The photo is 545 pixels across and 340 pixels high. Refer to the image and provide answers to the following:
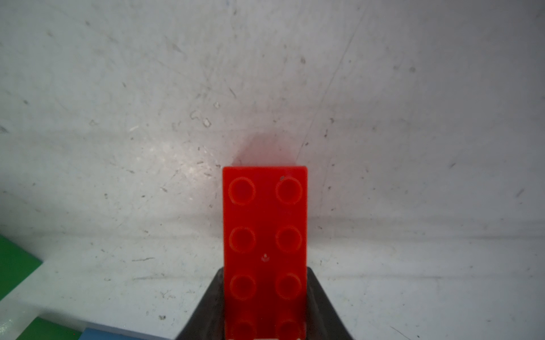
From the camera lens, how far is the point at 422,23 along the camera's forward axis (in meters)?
0.07

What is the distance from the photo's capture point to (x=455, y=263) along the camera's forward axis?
0.391 ft

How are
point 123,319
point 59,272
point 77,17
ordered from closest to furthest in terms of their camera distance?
point 77,17
point 59,272
point 123,319

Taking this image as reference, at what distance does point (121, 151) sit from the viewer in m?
0.08

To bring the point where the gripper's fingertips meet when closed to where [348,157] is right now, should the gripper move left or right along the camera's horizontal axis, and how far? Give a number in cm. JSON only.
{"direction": "right", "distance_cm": 3.8}

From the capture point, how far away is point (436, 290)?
13.0 cm

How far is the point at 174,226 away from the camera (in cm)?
10.1

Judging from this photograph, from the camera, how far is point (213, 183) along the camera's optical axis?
92 mm

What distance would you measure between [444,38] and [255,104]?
0.07 m

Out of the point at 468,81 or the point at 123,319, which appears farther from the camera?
the point at 123,319

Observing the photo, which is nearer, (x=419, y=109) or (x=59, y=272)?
(x=419, y=109)

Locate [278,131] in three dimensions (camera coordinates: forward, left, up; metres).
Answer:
(0.083, -0.005, 0.015)

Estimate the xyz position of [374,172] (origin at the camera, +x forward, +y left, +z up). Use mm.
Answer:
(92, -52, -1)

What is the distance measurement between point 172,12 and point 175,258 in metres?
0.11

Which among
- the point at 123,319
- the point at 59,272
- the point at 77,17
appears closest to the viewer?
the point at 77,17

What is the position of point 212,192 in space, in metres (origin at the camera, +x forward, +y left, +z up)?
(0.094, 0.026, -0.010)

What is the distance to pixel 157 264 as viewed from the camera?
11.2 cm

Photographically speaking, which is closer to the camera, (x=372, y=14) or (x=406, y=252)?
(x=372, y=14)

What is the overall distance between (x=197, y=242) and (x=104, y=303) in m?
0.08

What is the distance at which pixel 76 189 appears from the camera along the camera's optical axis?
3.57 inches

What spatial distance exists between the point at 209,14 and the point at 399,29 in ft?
0.22

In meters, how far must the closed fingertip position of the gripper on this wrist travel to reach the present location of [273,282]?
0.03

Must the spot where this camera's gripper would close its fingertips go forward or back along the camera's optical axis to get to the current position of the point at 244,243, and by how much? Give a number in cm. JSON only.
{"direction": "back", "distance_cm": 2.5}

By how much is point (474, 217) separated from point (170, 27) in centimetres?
16.9

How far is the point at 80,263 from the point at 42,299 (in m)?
0.05

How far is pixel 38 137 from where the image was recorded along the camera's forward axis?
3.15 inches

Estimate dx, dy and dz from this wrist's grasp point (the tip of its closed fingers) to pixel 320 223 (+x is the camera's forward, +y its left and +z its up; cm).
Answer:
(0.9, -2.9, 2.4)
